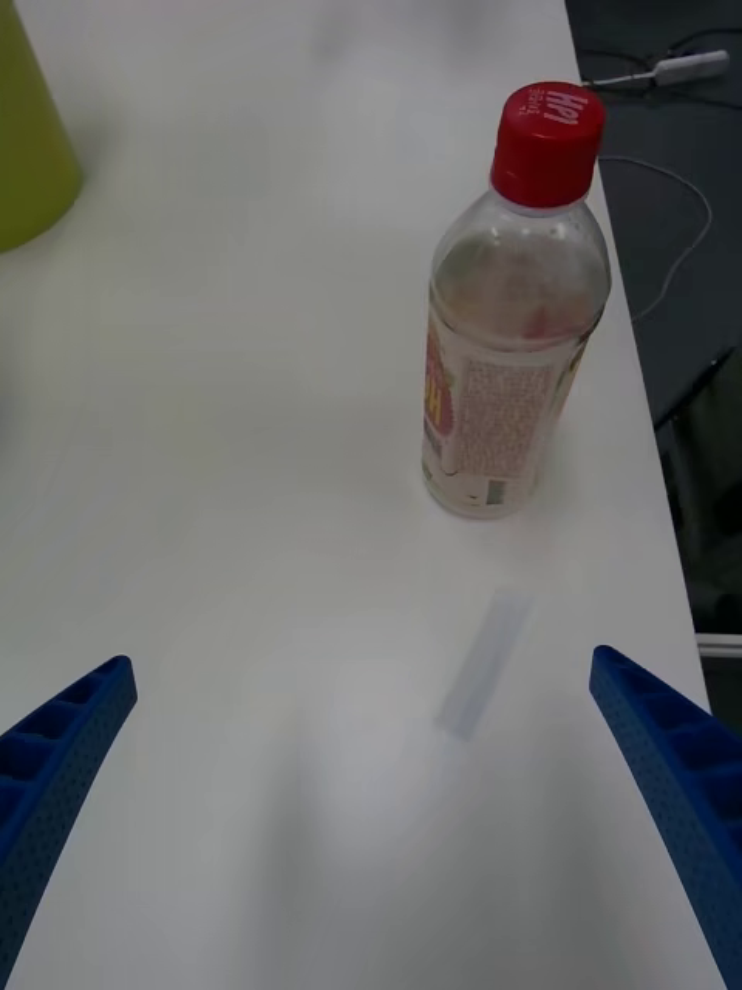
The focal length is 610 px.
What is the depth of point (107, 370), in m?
0.410
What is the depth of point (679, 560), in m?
0.328
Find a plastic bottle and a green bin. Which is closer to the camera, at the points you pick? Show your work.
Plastic bottle: pixel (512, 333), depth ≈ 21.8 cm
Green bin: pixel (28, 141), depth ≈ 43.7 cm
Comparison: 21.8 < 43.7
Closer: plastic bottle
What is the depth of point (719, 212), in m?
1.662
